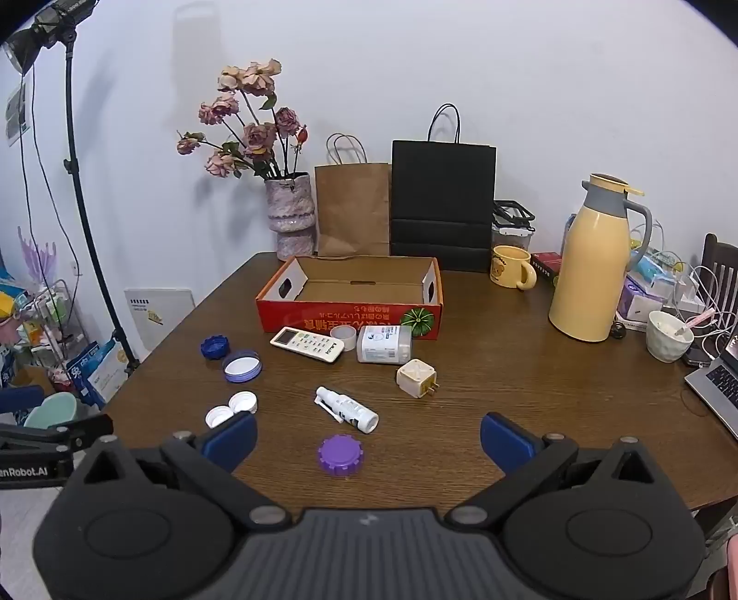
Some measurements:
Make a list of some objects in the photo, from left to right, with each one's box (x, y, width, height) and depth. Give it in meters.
blue bottle cap: [200, 335, 30, 25]; 0.571 m
white bottle cap: [205, 406, 29, 22]; 0.432 m
blue bottle cap: [223, 350, 39, 33]; 0.536 m
white bottle cap: [228, 391, 29, 23]; 0.455 m
red cardboard box: [256, 256, 187, 84]; 0.752 m
white remote control: [270, 327, 74, 36]; 0.546 m
brown paper bag: [315, 133, 75, 123]; 0.856 m
white tube bottle: [316, 386, 63, 48]; 0.414 m
purple bottle cap: [317, 434, 47, 42]; 0.378 m
white bottle cap: [329, 325, 28, 27]; 0.584 m
clear plastic jar: [356, 325, 56, 40]; 0.522 m
black paper bag: [390, 104, 106, 168]; 0.767 m
yellow mug: [490, 246, 47, 44]; 0.744 m
yellow thermos jug: [549, 174, 103, 168]; 0.498 m

